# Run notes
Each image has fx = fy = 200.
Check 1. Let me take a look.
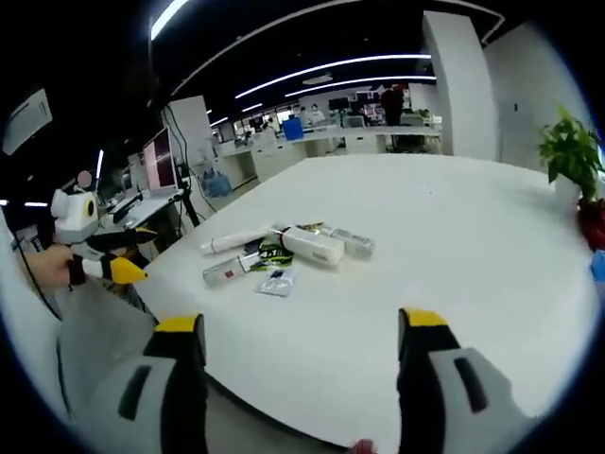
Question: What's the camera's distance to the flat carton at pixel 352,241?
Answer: approximately 0.337m

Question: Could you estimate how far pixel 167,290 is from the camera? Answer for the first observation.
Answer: approximately 0.350m

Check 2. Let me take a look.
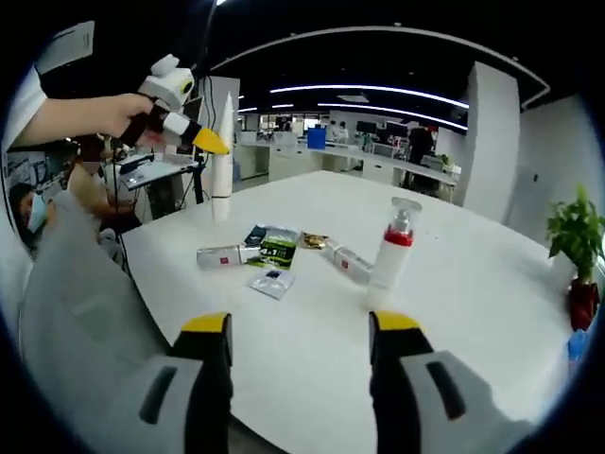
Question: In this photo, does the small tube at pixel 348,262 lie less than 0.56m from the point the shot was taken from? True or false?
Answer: true

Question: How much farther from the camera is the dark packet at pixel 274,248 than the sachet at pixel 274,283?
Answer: approximately 0.092m

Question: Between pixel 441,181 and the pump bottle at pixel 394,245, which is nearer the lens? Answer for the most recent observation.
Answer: the pump bottle at pixel 394,245

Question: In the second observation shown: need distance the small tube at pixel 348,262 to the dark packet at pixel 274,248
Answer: approximately 0.152m

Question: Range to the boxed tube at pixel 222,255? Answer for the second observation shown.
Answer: approximately 0.331m

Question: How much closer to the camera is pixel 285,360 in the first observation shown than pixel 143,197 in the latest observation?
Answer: 1.190m

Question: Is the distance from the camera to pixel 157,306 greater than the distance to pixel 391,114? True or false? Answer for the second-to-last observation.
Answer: false

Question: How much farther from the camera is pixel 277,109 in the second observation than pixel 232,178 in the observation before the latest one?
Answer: 1.579m

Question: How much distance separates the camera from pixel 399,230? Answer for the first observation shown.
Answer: approximately 0.377m

